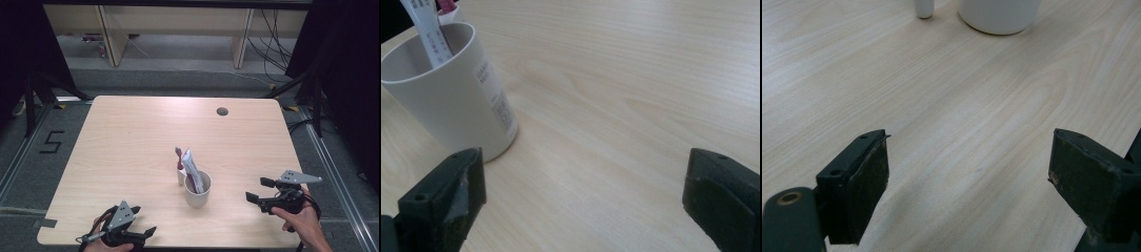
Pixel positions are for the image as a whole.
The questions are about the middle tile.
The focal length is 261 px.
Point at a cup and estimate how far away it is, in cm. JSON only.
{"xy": [450, 99], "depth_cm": 18.0}
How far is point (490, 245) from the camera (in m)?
0.18
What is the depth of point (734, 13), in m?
0.30
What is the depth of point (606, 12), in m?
0.37
